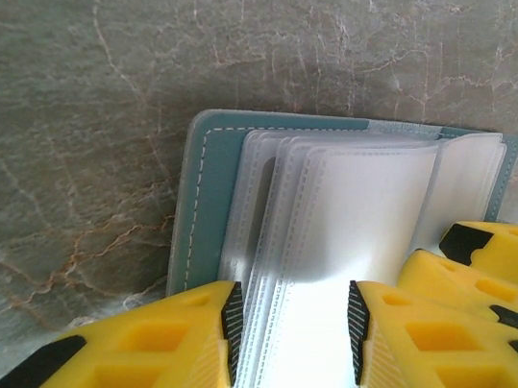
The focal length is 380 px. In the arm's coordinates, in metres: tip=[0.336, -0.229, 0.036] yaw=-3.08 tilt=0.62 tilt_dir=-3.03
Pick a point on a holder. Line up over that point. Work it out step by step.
Holder: pixel (207, 187)
Where the gripper would land: (273, 275)
Offset right in the image ≈ -0.011 m
Offset up in the image ≈ 0.027 m
Image right, in the arm's axes = (cos(yaw), sin(yaw)) = (cos(-3.08), sin(-3.08)) = (-0.998, -0.062)
Image up, in the arm's axes = (-sin(yaw), cos(yaw)) = (0.062, -0.998)
Move = offset right × image right + offset up × image up = -0.011 × (-0.998, -0.062) + 0.027 × (0.062, -0.998) = (0.013, -0.026) m
Target = tip + move = (0.336, -0.229) + (0.013, -0.026) = (0.349, -0.255) m
Distance to move = √(0.013² + (-0.026)²) = 0.029 m
Lined up before moving (within 0.02 m)? 0.029 ≥ 0.02, so no
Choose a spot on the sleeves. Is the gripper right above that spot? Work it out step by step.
Sleeves: pixel (353, 206)
Where the gripper would land: (273, 275)
Offset right in the image ≈ 0.027 m
Offset up in the image ≈ 0.013 m
Image right, in the arm's axes = (cos(yaw), sin(yaw)) = (cos(-3.08), sin(-3.08)) = (-0.998, -0.062)
Image up, in the arm's axes = (-sin(yaw), cos(yaw)) = (0.062, -0.998)
Move = offset right × image right + offset up × image up = 0.027 × (-0.998, -0.062) + 0.013 × (0.062, -0.998) = (-0.026, -0.015) m
Target = tip + move = (0.336, -0.229) + (-0.026, -0.015) = (0.310, -0.244) m
Distance to move = √((-0.026)² + (-0.015)²) = 0.030 m
Lined up (within 0.02 m)? 0.030 ≥ 0.02, so no
